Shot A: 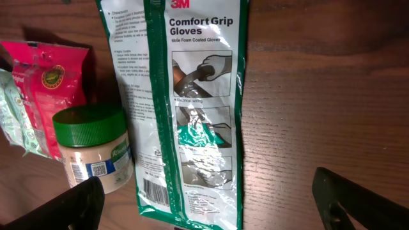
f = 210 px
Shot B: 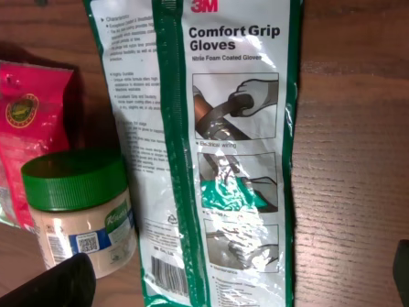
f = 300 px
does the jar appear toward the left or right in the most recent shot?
Left

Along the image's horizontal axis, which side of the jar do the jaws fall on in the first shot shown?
Right

